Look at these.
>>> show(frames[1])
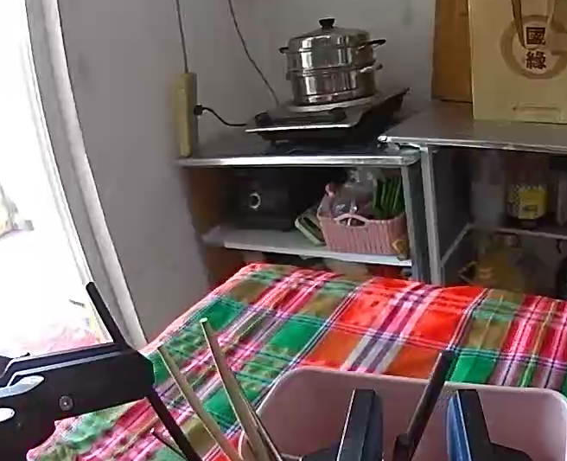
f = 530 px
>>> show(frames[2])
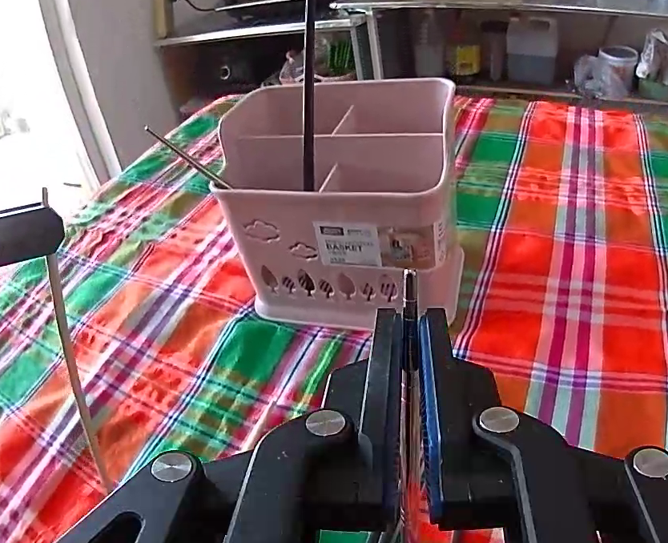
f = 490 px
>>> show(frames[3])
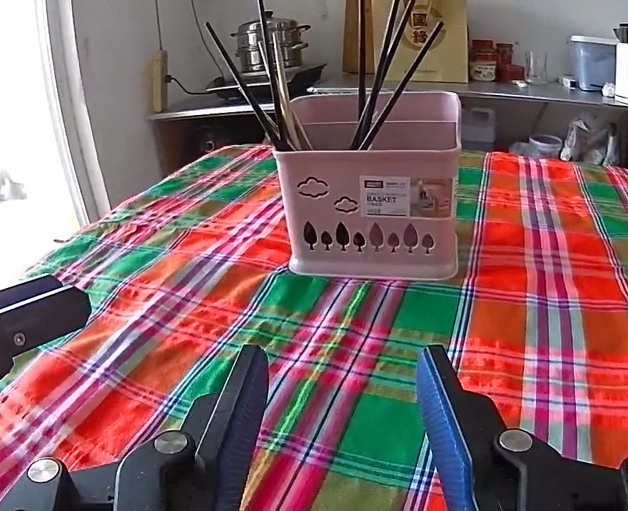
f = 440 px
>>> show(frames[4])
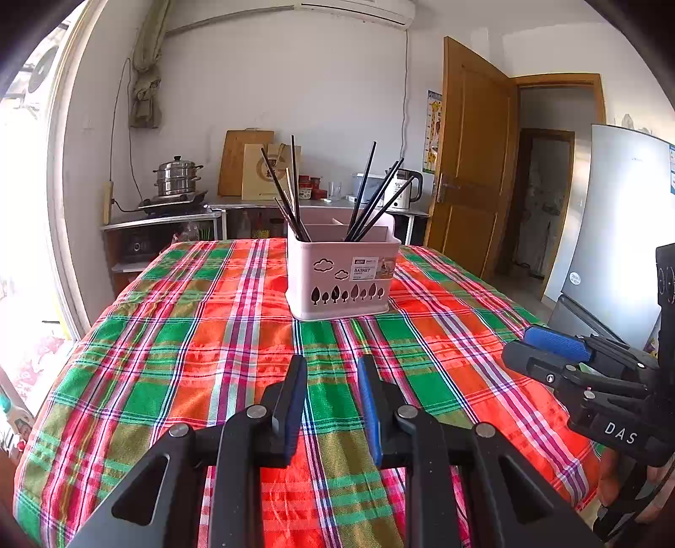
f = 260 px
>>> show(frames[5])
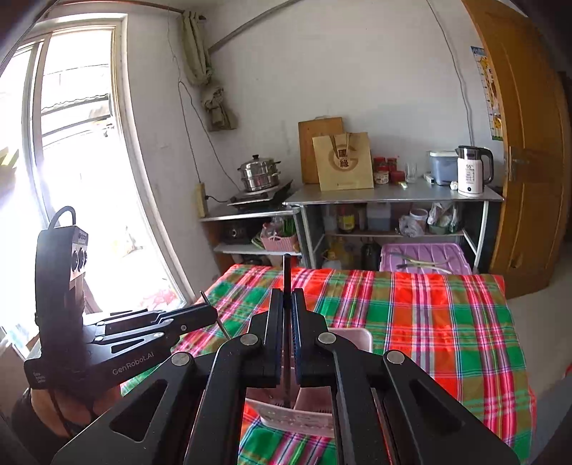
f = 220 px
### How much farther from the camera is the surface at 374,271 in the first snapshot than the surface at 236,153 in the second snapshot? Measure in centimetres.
104 centimetres

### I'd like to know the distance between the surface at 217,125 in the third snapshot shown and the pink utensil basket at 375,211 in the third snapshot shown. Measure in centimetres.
142 centimetres

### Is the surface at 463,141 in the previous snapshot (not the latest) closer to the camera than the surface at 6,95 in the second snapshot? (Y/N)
Y

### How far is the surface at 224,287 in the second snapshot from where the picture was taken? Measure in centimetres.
39 centimetres

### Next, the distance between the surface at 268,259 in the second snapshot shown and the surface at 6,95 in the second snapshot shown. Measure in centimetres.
398 centimetres

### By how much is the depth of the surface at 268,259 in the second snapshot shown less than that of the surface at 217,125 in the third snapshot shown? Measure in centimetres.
129 centimetres

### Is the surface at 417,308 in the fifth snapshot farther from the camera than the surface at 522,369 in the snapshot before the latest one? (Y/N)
Y

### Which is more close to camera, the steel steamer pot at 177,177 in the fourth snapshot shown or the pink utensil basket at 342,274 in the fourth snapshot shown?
the pink utensil basket

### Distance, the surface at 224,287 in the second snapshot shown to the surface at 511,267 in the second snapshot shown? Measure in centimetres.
22 centimetres

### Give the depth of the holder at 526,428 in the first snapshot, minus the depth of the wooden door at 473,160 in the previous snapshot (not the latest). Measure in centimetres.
-109 centimetres

